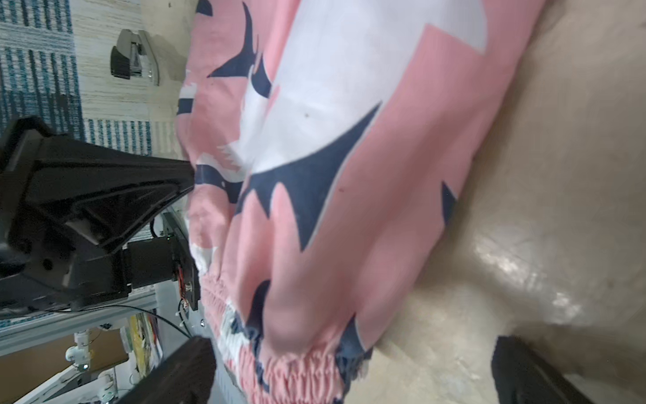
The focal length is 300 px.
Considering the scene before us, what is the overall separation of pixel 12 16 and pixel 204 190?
2.113 feet

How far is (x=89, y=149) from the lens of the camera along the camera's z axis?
19.3cm

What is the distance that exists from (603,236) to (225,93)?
209 millimetres

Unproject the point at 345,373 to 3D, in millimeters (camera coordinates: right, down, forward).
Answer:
(8, 54, 104)

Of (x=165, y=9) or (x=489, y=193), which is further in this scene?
(x=165, y=9)

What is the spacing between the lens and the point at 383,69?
2.78 inches

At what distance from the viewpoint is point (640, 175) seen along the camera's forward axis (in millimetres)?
63

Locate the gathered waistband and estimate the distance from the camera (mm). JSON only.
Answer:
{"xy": [301, 378], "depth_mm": 104}

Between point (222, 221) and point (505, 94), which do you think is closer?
point (505, 94)

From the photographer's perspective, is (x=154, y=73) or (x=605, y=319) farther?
(x=154, y=73)

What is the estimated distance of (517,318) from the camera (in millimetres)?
91

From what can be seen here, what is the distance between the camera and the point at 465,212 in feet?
0.33

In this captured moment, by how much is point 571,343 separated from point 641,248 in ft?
0.10

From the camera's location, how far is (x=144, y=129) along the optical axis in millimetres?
705

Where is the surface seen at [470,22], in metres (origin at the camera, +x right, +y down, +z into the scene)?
(0.034, -0.039, 0.064)

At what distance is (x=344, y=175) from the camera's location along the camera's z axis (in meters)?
0.08

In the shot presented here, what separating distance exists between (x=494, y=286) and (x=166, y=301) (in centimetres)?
58.2

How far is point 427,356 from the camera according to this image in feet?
0.40
